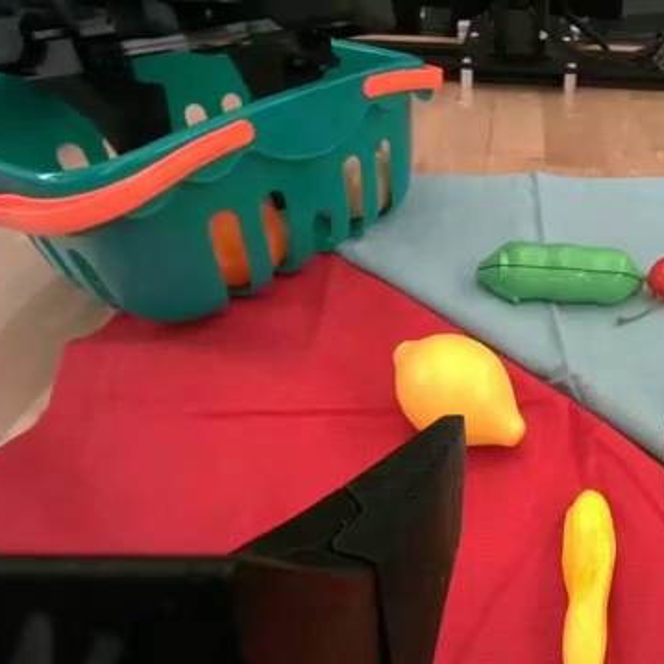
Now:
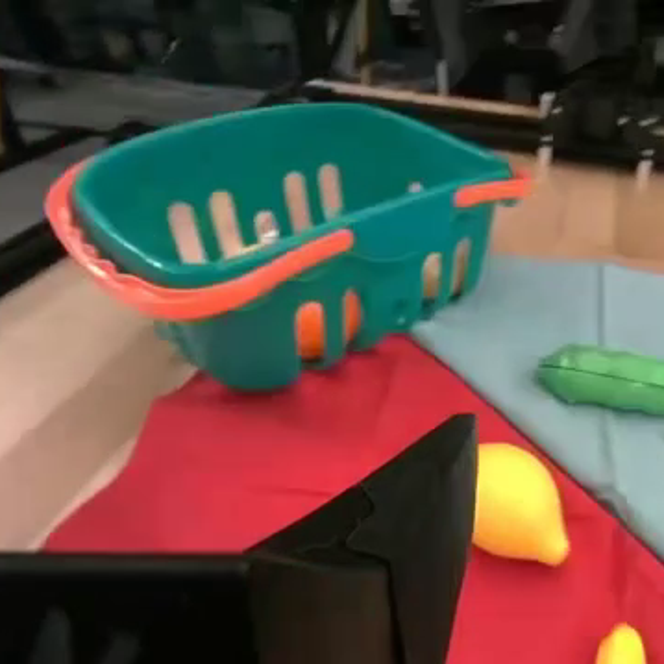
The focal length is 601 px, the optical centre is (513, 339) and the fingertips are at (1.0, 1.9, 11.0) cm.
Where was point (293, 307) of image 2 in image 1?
[202, 218]
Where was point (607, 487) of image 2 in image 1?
[559, 370]
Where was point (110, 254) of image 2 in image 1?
out of view
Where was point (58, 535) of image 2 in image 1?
out of view
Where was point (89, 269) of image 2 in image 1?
out of view
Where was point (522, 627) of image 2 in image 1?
[486, 506]
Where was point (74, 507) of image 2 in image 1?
out of view
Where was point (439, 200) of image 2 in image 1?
[346, 89]
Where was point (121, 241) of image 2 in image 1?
out of view
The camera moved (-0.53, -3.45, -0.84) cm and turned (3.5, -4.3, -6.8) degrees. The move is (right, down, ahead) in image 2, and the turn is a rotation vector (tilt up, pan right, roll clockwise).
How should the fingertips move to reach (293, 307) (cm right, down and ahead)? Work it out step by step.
In image 1: (202, 218)
Lens distortion: small
With the camera's turn undone = (202, 218) rotated by (-3.5, 4.3, 6.8) degrees = (274, 228)
Parallax in y = 228 - 307 = -79 px
Pixels from centre = 228 - 339 = -111 px
Depth = (focal length × move down - pixels from centre × move ahead) / parallax = (601 × (-3.45) - (-111) × (-0.84)) / (-79) = (-2073.45 - 93.24) / (-79) = -2166.69 / (-79) = 27.4 cm
Right of the camera = (x - centre x) × depth / focal length = (293 - 513) × 27.4 / 601 = -10.0 cm
Down from the camera = (y - centre y) × depth / focal length = (307 - 339) × 27.4 / 601 = -1.5 cm
Offset = (right, down, depth) - fingertips = (-10.0, -1.5, 27.4) - (1.0, 1.9, 11.0) = (-11.0, -3.4, 16.4) cm
If I closed now, would that point be between the fingertips? no
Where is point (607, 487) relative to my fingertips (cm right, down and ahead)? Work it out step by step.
In image 1: (559, 370)
Lens distortion: small
With the camera's turn undone = (559, 370) rotated by (-3.5, 4.3, 6.8) degrees = (599, 415)
Parallax in y = 415 - 487 = -72 px
Pixels from centre = 415 - 339 = 76 px
Depth = (focal length × move down - pixels from centre × move ahead) / parallax = (601 × (-3.45) - 76 × (-0.84)) / (-72) = (-2073.45 - (-63.84)) / (-72) = -2009.61 / (-72) = 27.9 cm
Right of the camera = (x - centre x) × depth / focal length = (607 - 513) × 27.9 / 601 = 4.4 cm
Down from the camera = (y - centre y) × depth / focal length = (487 - 339) × 27.9 / 601 = 6.9 cm
Offset = (right, down, depth) - fingertips = (4.4, 6.9, 27.9) - (1.0, 1.9, 11.0) = (3.4, 5.0, 16.9) cm
If I closed now, would that point be between the fingertips? no
